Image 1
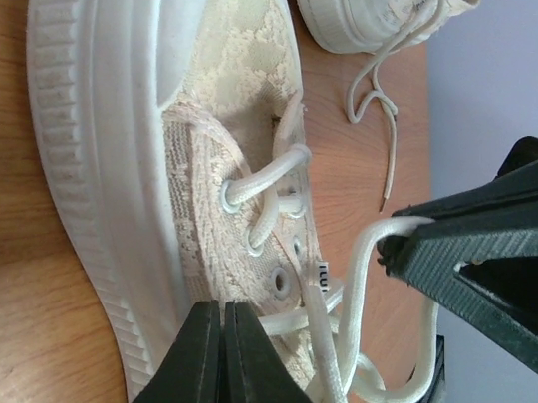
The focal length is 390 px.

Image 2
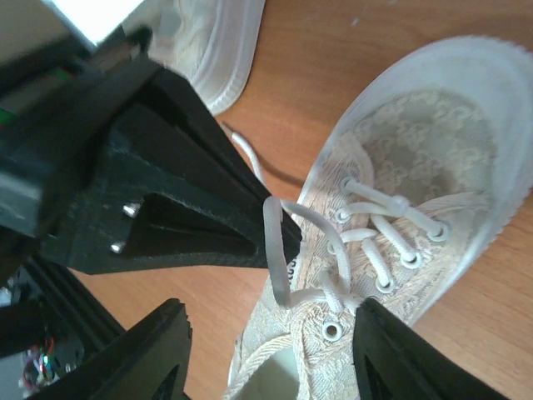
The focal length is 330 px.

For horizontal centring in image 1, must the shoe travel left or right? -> Right.
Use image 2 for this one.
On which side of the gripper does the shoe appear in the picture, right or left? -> Right.
